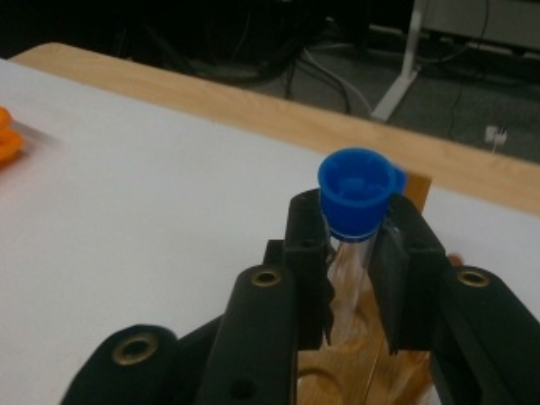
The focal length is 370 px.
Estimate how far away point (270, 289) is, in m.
0.067
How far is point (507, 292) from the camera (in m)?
0.066
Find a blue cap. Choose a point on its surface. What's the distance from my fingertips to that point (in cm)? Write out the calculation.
Where the fingertips would meet: pixel (340, 223), depth ≈ 11.2 cm
Blue cap: pixel (360, 179), depth ≈ 9.0 cm
Forward = object depth − fingertip depth = 9.0 − 11.2 = -2.2 cm
Right of the fingertips ≈ 0.3 cm
Down from the fingertips ≈ -1.2 cm
Straight-line distance = √(forward² + right² + down²) = √((-2.2)² + 0.3² + (-1.2)²) = 2.5 cm
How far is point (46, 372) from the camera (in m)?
0.221
